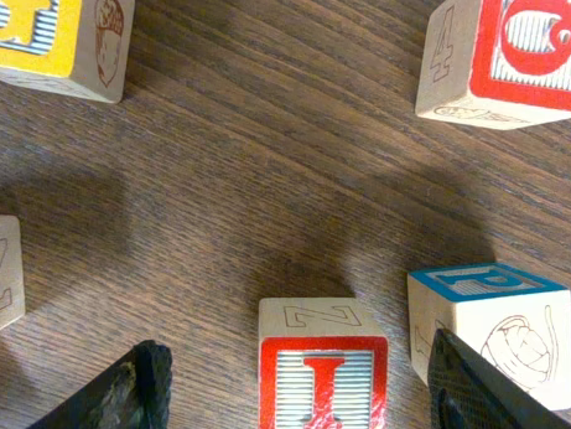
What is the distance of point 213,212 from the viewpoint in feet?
0.400

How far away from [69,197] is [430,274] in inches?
4.33

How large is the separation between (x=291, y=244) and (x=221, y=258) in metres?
0.022

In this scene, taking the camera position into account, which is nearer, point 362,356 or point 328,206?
point 362,356

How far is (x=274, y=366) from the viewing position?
9.7 centimetres

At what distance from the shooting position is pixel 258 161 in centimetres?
12.2

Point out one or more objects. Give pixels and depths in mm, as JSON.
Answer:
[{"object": "table", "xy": [261, 181], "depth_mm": 122}]

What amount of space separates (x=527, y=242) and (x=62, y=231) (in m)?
0.146

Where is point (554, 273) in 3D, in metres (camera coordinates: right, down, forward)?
(0.089, 0.020, 0.132)

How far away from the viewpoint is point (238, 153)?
0.121 m

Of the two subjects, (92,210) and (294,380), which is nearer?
(294,380)

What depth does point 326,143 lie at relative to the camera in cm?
12.3

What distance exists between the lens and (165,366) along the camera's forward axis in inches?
3.48

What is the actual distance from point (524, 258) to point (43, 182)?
15.2 cm

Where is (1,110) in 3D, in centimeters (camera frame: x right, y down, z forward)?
(-8.2, -3.0, 11.5)

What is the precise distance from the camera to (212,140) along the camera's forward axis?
0.121 metres

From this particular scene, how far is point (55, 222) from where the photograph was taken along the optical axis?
4.67 inches
